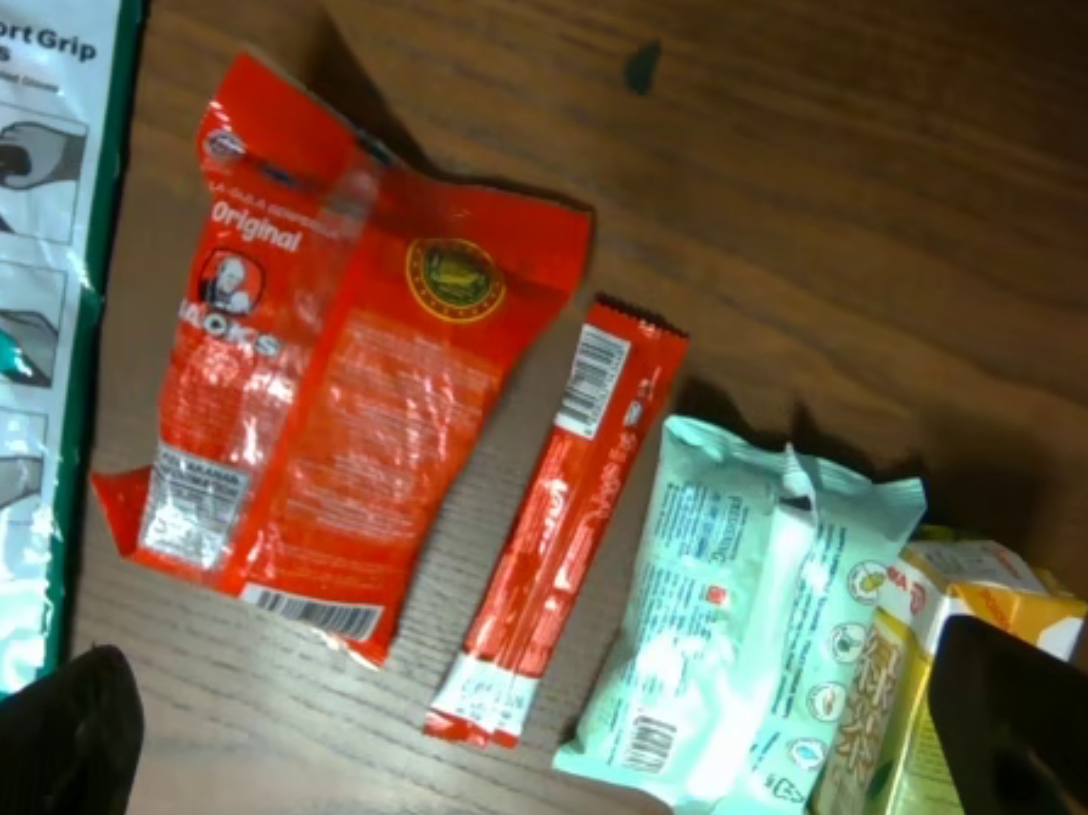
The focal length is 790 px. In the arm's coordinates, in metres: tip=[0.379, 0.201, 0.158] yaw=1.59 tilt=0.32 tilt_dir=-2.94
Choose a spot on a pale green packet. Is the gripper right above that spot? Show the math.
Pale green packet: pixel (741, 621)
Where the gripper would land: (545, 469)
Gap right in the picture ≈ 0.058 m
Gap up in the picture ≈ -0.041 m
Picture right, in the arm's axes = (cos(yaw), sin(yaw)) = (cos(1.59), sin(1.59)) = (-0.019, 1.000)
Picture up, in the arm's axes = (-sin(yaw), cos(yaw)) = (-1.000, -0.019)
Move = gap right × picture right + gap up × picture up = 0.058 × (-0.019, 1.000) + (-0.041) × (-1.000, -0.019) = (0.040, 0.059) m
New position = tip + move = (0.379, 0.201) + (0.040, 0.059) = (0.419, 0.260) m
Distance to move = √(0.040² + 0.059²) = 0.071 m
Lined up (within 0.02 m)? 0.071 ≥ 0.02, so no
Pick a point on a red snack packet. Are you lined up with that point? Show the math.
Red snack packet: pixel (339, 392)
Where the gripper would land: (545, 469)
Gap right in the picture ≈ -0.057 m
Gap up in the picture ≈ 0.026 m
Picture right, in the arm's axes = (cos(yaw), sin(yaw)) = (cos(1.59), sin(1.59)) = (-0.019, 1.000)
Picture up, in the arm's axes = (-sin(yaw), cos(yaw)) = (-1.000, -0.019)
Move = gap right × picture right + gap up × picture up = -0.057 × (-0.019, 1.000) + 0.026 × (-1.000, -0.019) = (-0.025, -0.057) m
New position = tip + move = (0.379, 0.201) + (-0.025, -0.057) = (0.354, 0.144) m
Distance to move = √((-0.025)² + (-0.057)²) = 0.062 m
Lined up (within 0.02 m)? 0.062 ≥ 0.02, so no
